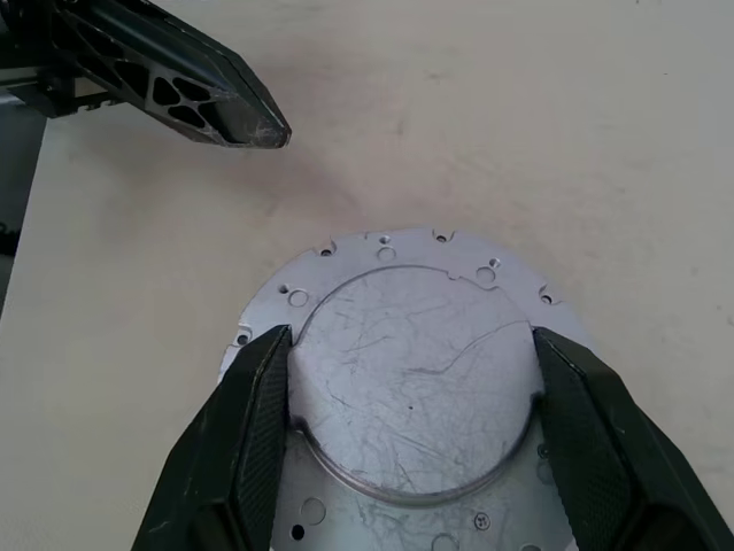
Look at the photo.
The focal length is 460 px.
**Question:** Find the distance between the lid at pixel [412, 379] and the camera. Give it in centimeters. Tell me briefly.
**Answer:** Maybe 9.5 cm.

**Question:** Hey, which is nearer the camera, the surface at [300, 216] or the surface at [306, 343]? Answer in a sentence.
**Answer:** The nearer one is the surface at [306, 343].

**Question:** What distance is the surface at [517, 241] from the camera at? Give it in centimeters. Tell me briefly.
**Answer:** Maybe 15.5 cm.

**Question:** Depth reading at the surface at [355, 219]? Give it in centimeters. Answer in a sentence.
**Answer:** It's 16.2 cm away.

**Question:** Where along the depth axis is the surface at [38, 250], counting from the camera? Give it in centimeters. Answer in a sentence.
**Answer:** I'd estimate 15.6 cm.

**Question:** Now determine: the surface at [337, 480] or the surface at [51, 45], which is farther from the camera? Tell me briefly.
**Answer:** Probably the surface at [51, 45].

